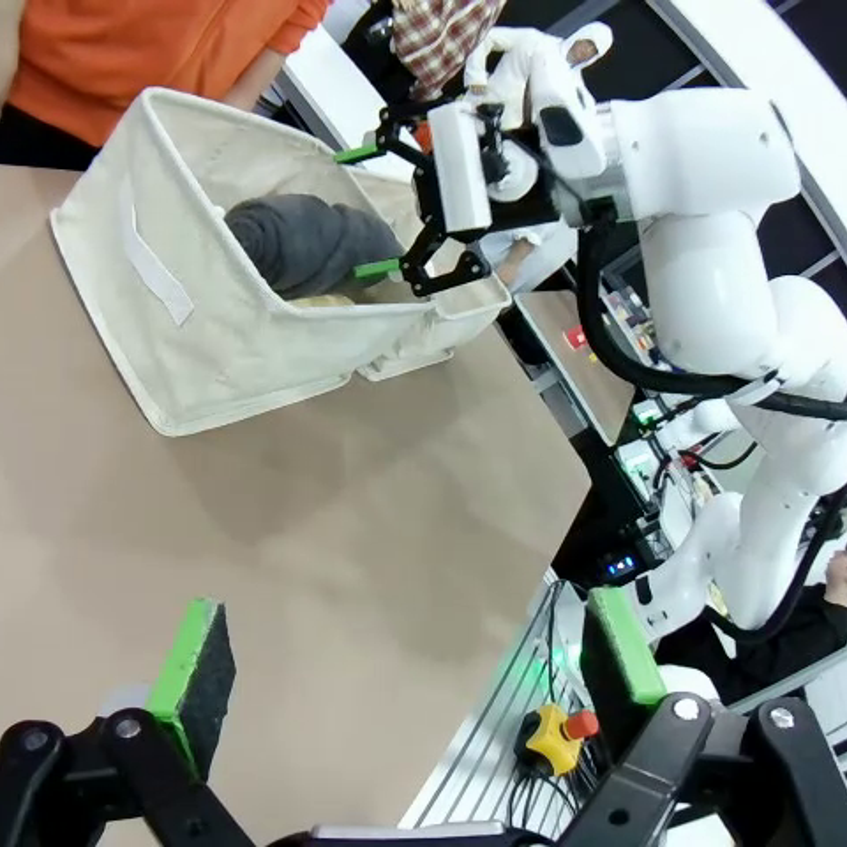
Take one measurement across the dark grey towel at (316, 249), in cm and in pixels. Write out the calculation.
Physical size ~ 7.8 cm
Opposite edges: (309, 196), (322, 293)
Apparent size = sqrt((322 - 309)**2 + (293 - 196)**2) = 98 px
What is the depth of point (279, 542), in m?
0.467
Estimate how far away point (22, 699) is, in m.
0.259
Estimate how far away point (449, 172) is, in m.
0.349
